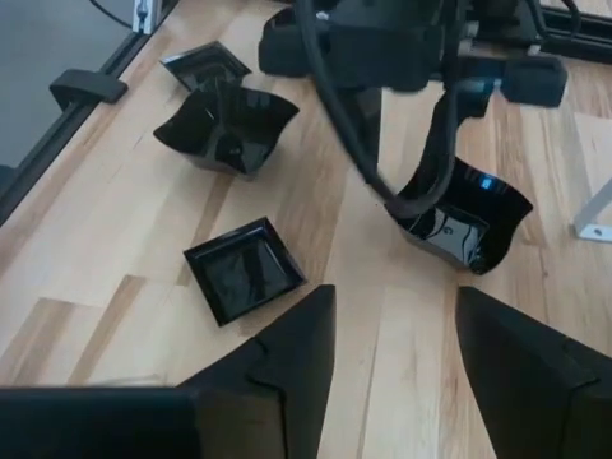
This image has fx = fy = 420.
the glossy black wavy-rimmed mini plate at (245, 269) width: 6.0 cm.
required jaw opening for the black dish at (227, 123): 8.0 cm.
